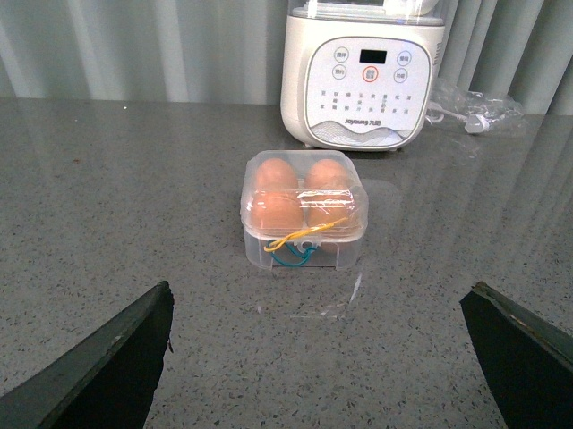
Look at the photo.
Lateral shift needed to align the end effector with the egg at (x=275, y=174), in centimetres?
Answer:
1.8 cm to the left
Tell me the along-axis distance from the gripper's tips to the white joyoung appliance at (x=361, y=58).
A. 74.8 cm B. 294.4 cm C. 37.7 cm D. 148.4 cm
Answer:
C
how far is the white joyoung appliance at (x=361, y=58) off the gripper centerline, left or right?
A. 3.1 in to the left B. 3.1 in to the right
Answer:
B
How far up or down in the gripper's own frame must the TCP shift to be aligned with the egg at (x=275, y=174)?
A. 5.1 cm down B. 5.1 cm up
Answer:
A
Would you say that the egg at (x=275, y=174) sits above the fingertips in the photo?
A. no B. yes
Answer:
B
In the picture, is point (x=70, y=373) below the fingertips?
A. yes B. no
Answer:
A
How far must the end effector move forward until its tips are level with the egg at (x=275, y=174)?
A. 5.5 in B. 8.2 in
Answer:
B
